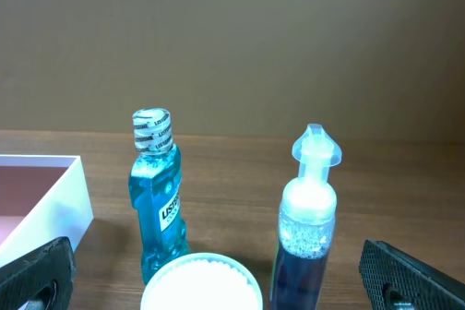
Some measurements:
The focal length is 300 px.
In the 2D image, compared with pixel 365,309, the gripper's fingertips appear higher.
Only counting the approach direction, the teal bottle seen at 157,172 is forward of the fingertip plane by 142 mm.
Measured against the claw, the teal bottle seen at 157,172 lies left.
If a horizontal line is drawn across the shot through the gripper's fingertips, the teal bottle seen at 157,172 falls above it.
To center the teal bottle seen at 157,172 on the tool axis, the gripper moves 56 mm to the left and 53 mm down.
